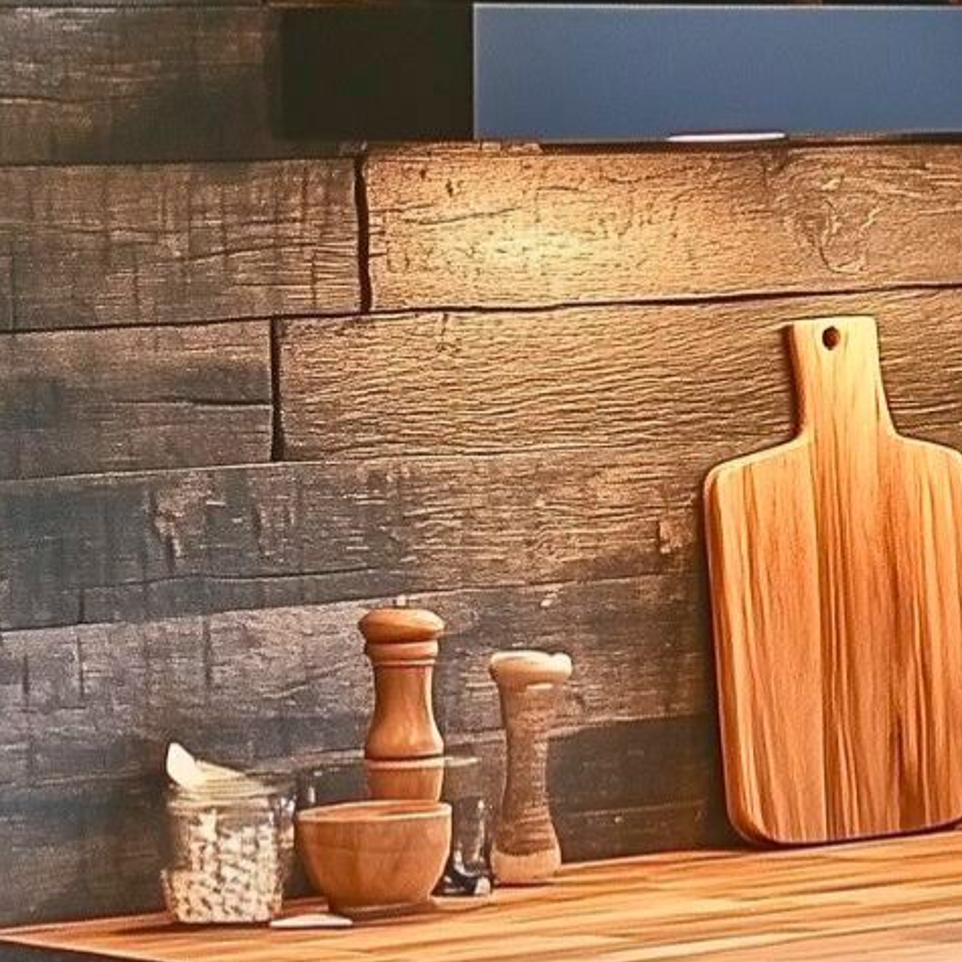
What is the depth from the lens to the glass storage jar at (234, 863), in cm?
416.0
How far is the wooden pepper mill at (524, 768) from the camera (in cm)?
443.8
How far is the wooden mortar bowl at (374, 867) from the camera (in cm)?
421.9
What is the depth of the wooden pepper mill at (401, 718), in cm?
428.9
